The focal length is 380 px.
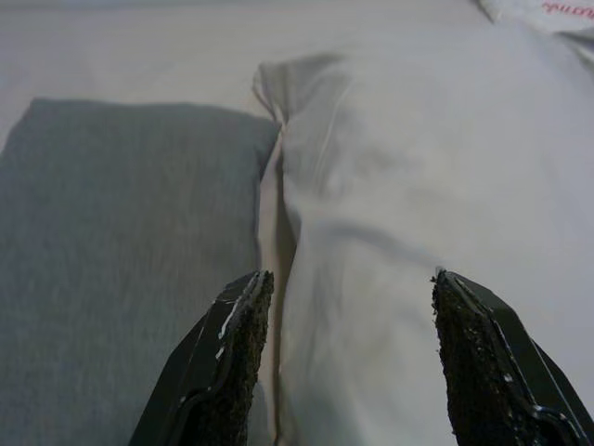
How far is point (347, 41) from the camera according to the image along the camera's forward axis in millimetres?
397

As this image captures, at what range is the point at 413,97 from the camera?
0.972 feet

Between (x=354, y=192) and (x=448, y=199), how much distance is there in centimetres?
6.2

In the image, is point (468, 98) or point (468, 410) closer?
point (468, 410)

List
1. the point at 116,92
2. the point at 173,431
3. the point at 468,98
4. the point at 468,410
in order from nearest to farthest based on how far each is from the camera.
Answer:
the point at 173,431 < the point at 468,410 < the point at 468,98 < the point at 116,92

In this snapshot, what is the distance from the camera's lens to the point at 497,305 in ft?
0.285

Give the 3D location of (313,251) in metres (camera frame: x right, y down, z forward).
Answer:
(0.009, 0.020, 0.273)

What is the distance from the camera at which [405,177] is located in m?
0.252

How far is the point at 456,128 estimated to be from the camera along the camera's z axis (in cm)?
27.0

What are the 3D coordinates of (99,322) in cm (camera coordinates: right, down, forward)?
(-12.7, 6.3, 24.1)

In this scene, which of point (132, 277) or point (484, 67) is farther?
point (484, 67)

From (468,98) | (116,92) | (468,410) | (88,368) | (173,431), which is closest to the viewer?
(173,431)

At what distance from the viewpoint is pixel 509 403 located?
0.228ft

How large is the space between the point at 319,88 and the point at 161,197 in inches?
7.40

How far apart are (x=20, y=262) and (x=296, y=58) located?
348mm

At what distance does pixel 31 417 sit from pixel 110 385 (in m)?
0.045

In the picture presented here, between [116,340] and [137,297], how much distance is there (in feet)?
0.094

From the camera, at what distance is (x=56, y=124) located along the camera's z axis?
36.1 cm

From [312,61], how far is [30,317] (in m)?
0.346

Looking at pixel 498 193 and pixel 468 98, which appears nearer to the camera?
pixel 498 193

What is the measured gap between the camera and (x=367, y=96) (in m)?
0.313

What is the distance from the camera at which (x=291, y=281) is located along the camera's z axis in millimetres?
295

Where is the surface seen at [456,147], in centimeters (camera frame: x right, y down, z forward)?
(10.5, -5.2, 26.0)
